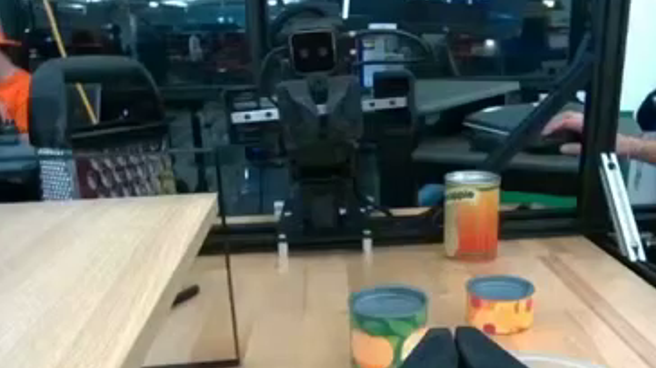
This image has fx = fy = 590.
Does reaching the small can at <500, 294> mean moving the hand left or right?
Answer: Right.
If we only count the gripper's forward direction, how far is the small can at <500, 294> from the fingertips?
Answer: 0.388 metres.
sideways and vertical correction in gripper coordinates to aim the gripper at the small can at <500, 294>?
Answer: 0.084 metres to the right, 0.166 metres down.
